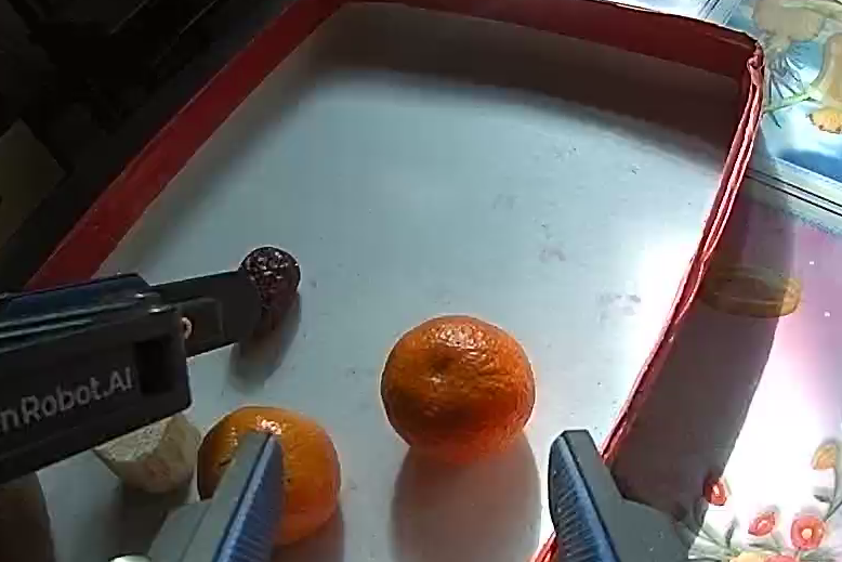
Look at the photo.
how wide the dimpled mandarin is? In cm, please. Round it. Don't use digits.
four centimetres
